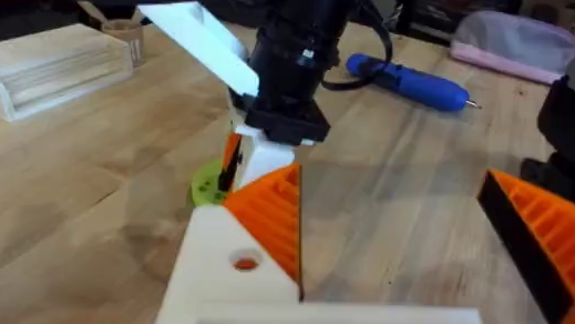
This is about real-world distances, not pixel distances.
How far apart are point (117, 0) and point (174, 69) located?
1.438 ft

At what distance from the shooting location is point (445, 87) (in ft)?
2.04

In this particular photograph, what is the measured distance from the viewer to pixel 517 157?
0.55m

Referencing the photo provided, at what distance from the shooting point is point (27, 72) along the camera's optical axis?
516 mm

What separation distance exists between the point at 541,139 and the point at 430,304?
0.39 meters

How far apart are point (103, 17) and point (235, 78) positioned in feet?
1.44

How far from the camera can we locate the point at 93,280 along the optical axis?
0.33 m

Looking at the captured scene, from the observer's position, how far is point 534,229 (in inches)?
5.23

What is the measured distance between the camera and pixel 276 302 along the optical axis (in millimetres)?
96

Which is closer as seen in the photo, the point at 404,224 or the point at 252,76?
the point at 252,76

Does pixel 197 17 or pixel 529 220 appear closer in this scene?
pixel 529 220

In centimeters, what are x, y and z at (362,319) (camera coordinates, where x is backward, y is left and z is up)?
(-8.4, -1.6, -3.3)

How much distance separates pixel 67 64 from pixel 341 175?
0.40 metres

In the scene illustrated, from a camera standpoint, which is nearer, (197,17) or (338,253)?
(197,17)

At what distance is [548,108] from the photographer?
395 millimetres

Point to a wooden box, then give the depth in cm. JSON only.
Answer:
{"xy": [45, 64], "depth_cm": 53.4}

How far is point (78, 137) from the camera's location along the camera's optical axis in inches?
19.33

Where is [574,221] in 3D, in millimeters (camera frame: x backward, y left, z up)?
(-131, -95, -20)
